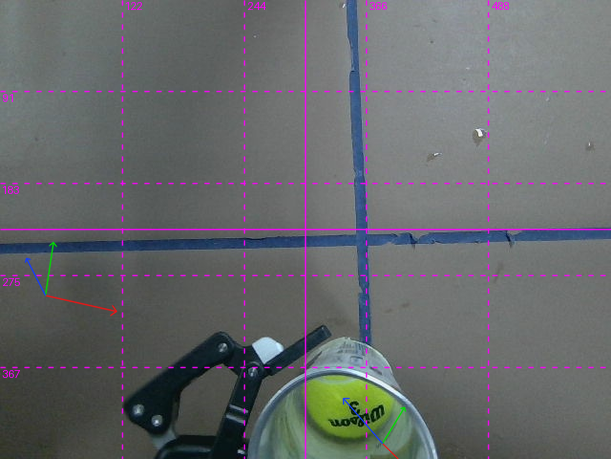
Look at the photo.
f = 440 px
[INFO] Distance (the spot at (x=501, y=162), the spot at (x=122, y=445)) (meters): 0.42
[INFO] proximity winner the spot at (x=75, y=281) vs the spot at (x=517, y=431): spot at (x=517, y=431)
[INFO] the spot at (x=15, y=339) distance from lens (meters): 0.41
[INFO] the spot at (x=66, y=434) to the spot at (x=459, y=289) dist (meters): 0.37
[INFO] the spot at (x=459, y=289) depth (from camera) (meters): 0.38
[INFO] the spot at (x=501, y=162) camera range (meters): 0.39
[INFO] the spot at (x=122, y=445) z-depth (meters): 0.39
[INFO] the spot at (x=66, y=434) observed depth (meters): 0.40
